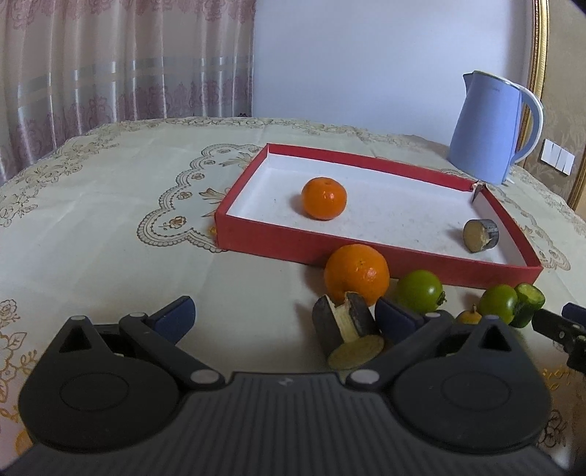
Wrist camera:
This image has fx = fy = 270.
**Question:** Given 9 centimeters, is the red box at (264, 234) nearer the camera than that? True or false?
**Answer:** False

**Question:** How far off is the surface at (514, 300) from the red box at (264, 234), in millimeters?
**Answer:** 204 millimeters

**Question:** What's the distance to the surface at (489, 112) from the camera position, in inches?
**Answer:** 15.4 inches

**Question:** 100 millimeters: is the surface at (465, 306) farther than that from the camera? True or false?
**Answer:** True

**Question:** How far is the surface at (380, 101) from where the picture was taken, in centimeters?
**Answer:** 101.6 centimeters

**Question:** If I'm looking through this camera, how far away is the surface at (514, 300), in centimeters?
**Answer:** 15.0 centimeters

